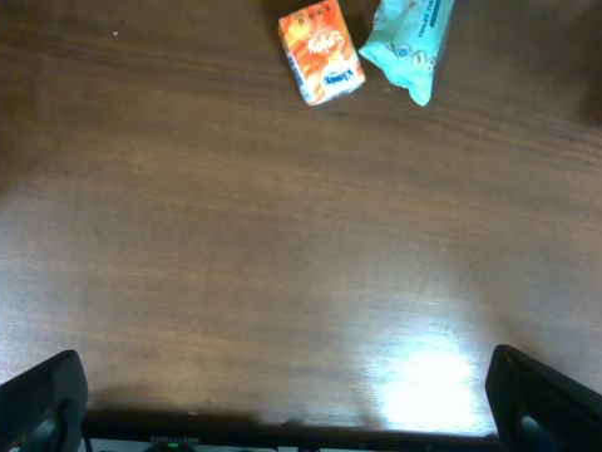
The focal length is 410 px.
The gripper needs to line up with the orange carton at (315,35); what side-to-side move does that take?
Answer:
Taken left-right from the claw, the orange carton is located 0.022m to the right.
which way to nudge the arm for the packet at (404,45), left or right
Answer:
The side of the gripper that the packet at (404,45) is on is the right.
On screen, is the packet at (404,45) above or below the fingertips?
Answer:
The packet at (404,45) appears above the fingertips in the 2D image.
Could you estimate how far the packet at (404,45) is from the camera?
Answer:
The distance from the camera to the packet at (404,45) is 0.337m.
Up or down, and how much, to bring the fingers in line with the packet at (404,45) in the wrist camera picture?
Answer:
To line the gripper up with the packet at (404,45) in its own frame, it must move 0.059m up.
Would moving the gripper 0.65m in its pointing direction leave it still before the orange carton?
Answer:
No.
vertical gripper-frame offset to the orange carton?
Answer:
In the wrist view, the vertical jog that puts the tool tip in line with the orange carton is 0.066m up.
